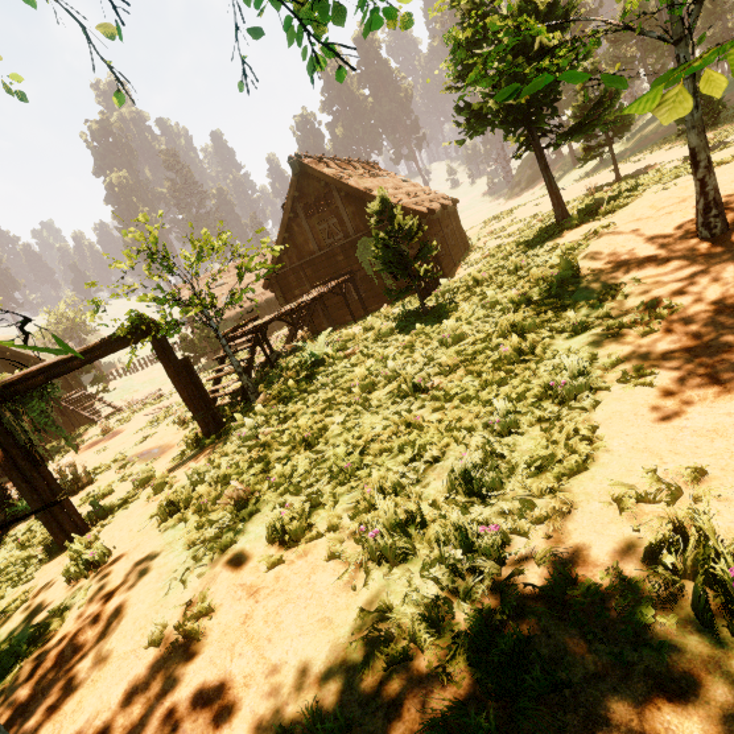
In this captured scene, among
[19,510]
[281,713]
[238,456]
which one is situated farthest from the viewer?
[19,510]

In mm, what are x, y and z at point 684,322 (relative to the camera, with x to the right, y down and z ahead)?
(4619, -643, 6268)

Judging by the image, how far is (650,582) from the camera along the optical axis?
3.04m

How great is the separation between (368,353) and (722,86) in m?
10.3

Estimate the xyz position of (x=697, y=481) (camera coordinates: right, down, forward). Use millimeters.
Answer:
(2839, 983, 3693)

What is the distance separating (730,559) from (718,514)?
83 centimetres

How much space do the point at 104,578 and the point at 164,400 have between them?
55.7 feet

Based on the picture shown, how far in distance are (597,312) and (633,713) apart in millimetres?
6590

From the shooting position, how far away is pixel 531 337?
25.7ft

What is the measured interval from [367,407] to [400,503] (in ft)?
11.1

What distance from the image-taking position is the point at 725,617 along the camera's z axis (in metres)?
2.58

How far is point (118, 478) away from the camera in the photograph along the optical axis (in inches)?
479

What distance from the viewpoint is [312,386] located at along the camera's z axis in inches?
414

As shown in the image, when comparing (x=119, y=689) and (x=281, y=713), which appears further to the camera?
(x=119, y=689)

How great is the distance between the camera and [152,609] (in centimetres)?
502

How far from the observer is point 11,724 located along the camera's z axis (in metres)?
4.39

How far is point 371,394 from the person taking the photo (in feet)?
29.0

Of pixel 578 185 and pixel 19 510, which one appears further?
pixel 578 185

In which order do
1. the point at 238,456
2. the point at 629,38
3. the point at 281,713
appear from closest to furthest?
1. the point at 281,713
2. the point at 238,456
3. the point at 629,38

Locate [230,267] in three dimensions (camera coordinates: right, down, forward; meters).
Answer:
(-13.52, -9.82, 41.42)

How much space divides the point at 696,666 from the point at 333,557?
3153mm

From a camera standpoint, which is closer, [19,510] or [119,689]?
[119,689]

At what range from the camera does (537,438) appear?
5.26m
